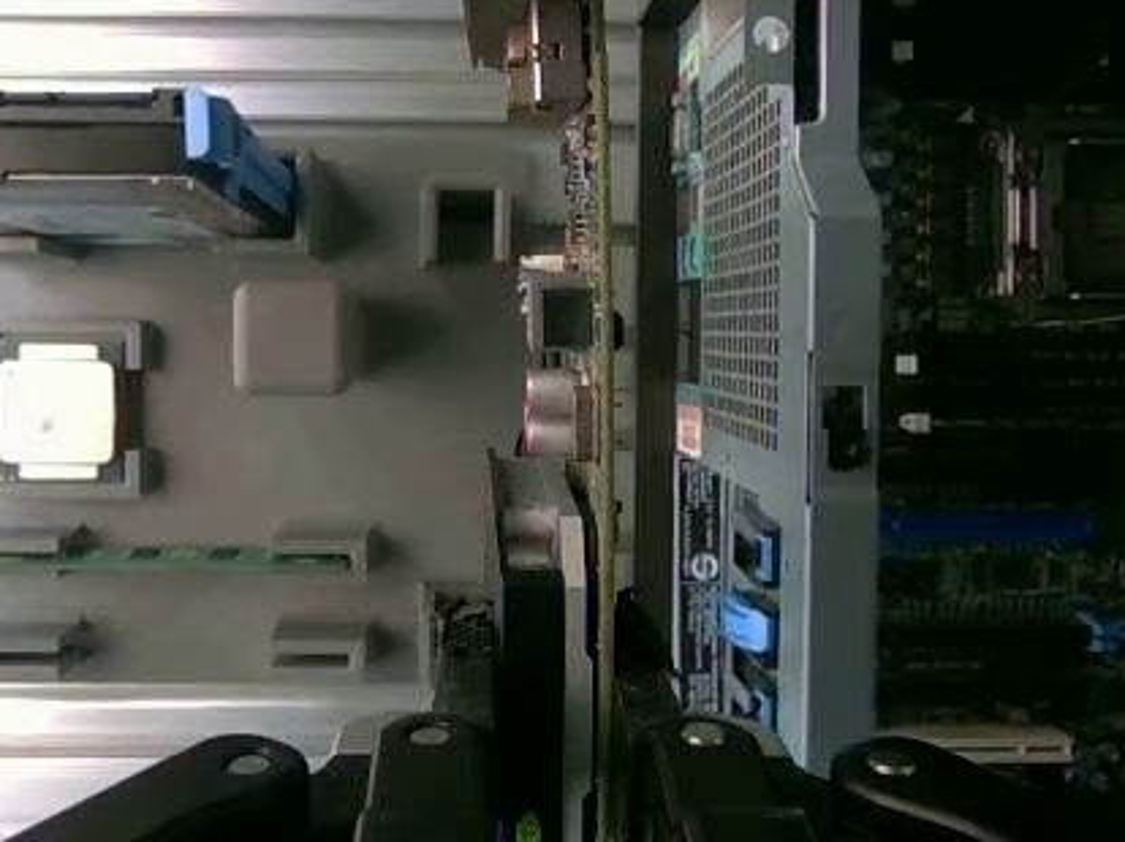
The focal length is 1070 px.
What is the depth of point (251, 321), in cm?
27.0
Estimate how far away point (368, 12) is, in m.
0.415
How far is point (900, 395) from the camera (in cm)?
39.6
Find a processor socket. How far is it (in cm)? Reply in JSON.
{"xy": [1112, 205], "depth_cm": 40.1}
